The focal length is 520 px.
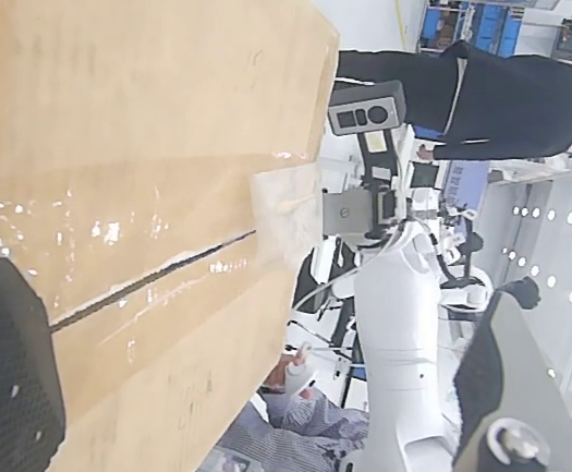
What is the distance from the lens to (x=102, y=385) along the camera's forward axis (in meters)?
0.153

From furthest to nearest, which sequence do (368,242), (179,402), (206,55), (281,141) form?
(368,242), (281,141), (179,402), (206,55)

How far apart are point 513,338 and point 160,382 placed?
0.443 feet

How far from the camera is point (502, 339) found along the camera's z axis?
0.102 meters

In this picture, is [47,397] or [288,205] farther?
[288,205]

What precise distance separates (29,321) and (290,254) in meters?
0.237

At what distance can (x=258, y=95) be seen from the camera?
226mm

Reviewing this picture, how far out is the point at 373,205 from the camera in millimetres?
472

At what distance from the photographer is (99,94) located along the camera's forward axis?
0.123 m

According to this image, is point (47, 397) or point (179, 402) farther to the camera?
point (179, 402)

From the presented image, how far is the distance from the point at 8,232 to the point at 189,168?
0.082 meters

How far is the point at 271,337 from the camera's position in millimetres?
352

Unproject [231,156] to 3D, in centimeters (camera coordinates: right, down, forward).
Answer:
(-2.2, -3.2, 21.1)

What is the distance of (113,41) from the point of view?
123 millimetres

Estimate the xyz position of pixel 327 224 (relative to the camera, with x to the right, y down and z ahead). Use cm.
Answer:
(3.7, -1.1, 47.9)

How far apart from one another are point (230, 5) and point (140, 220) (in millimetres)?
81

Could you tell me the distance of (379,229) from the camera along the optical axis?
0.476m

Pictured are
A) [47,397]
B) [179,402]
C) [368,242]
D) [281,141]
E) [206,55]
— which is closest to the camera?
[47,397]

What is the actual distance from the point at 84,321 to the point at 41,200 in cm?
4.2

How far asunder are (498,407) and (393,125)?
16.46 inches

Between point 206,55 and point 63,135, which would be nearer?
point 63,135

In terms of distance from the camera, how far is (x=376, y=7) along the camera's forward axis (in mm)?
4908

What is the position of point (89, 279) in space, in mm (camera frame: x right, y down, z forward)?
(-53, 12, 137)
